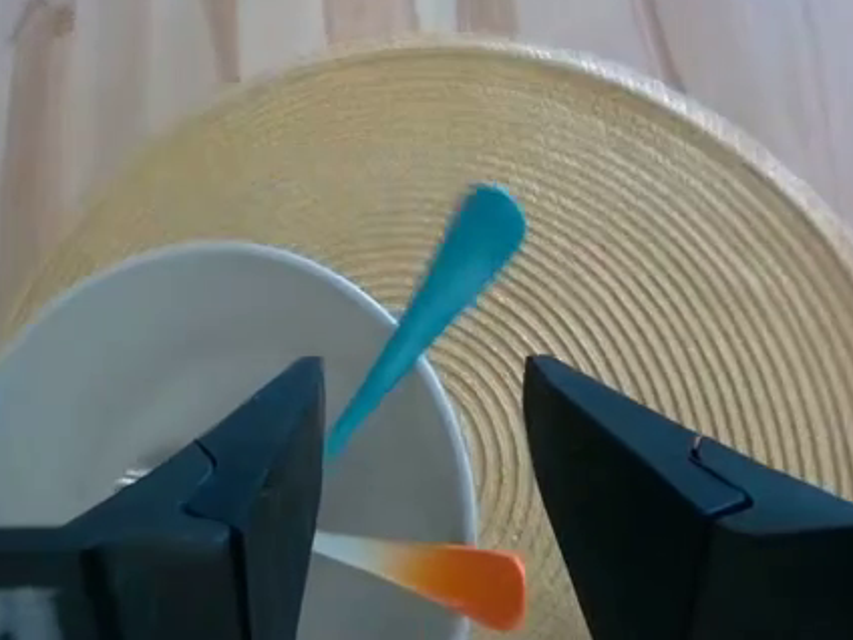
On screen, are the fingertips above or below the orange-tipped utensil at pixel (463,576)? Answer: above
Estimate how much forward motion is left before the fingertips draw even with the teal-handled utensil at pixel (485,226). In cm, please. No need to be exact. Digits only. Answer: 7
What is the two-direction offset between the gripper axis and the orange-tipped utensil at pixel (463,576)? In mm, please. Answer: right by 11 / down by 71
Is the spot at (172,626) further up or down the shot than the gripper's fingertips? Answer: down
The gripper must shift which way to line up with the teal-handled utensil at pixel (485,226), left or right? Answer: right
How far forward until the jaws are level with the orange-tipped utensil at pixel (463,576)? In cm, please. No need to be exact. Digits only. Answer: 3
